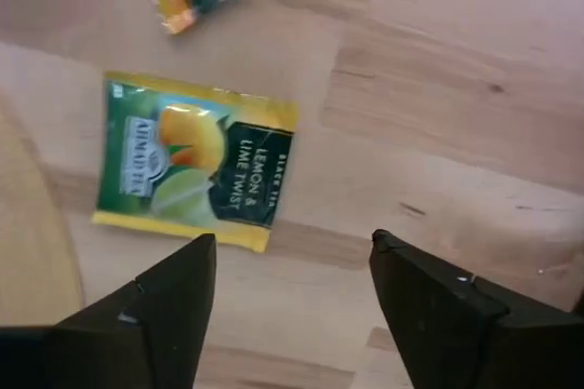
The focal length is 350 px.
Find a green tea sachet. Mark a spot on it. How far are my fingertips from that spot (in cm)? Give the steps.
Where the fingertips would meet: pixel (302, 252), depth ~ 10.9 cm
Green tea sachet: pixel (196, 158), depth ~ 14.8 cm
Ahead = object depth - fingertip depth = 14.8 - 10.9 = 3.9 cm
Right of the fingertips ~ -4.1 cm
Down from the fingertips ~ -3.3 cm
Straight-line distance = sqrt(ahead**2 + right**2 + down**2) = sqrt(3.9**2 + (-4.1)**2 + (-3.3)**2) = 6.6 cm
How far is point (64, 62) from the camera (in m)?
0.14
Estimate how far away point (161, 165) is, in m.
0.15
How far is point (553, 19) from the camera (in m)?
0.14
